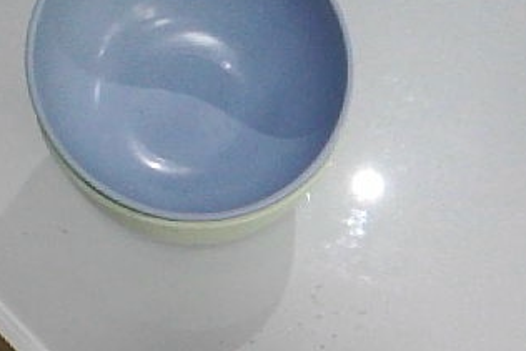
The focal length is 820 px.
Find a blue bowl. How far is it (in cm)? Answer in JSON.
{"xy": [188, 55], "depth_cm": 39.0}
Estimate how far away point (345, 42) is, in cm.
34.5
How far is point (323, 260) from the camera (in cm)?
38.7
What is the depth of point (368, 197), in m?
0.40
